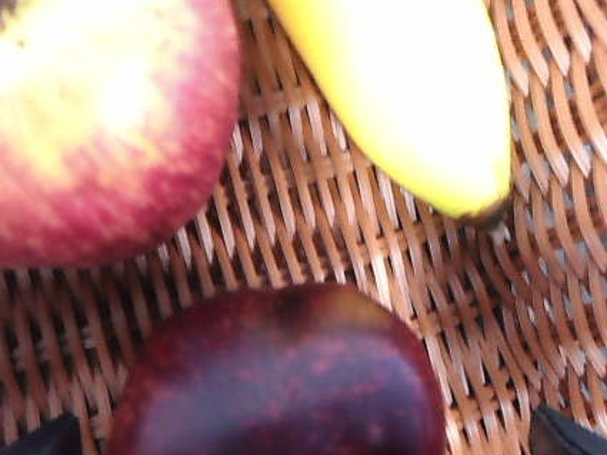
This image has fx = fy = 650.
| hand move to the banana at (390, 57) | 1.6 centimeters right, then 6.6 centimeters up, then 3.3 centimeters forward |
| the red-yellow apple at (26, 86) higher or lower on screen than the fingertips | higher |
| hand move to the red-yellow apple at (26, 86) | 4.0 centimeters left, then 6.3 centimeters up, then 1.0 centimeters back |
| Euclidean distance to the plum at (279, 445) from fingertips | 2.5 centimeters |
